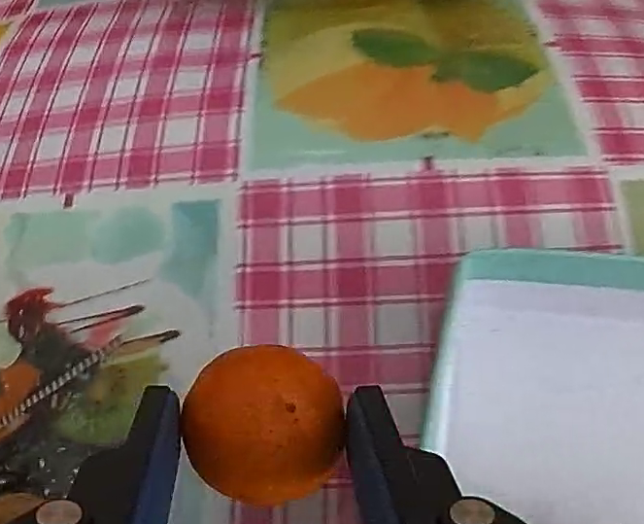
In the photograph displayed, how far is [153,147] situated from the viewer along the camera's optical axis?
200 mm

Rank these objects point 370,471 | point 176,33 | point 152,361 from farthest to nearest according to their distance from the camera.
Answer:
point 176,33 > point 152,361 > point 370,471

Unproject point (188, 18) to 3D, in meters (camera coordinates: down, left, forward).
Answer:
(-0.105, 0.056, 0.239)

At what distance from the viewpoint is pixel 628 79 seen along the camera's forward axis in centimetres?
20.0

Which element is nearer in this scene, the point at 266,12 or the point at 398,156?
the point at 398,156

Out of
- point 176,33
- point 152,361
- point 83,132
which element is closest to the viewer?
point 152,361

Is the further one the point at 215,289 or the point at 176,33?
the point at 176,33

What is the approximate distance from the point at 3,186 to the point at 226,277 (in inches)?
3.89

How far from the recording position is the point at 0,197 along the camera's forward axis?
0.198m

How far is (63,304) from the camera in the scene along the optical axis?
0.179m

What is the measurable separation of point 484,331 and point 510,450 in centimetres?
3.4

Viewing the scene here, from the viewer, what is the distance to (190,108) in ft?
0.678

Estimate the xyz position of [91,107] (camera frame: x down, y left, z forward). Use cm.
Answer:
(-6.0, 8.8, 21.2)

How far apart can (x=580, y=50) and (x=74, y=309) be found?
20.9 centimetres

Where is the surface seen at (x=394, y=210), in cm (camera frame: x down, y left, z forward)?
(-1.6, -2.2, 18.1)

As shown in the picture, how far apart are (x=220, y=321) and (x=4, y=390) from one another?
2.94 inches

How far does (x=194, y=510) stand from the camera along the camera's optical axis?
149 mm

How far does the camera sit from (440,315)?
0.169 metres

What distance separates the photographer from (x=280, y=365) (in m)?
0.113

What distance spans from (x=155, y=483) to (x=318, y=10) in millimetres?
202

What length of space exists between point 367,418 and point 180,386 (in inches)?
3.17

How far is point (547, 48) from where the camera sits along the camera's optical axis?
21.0 cm
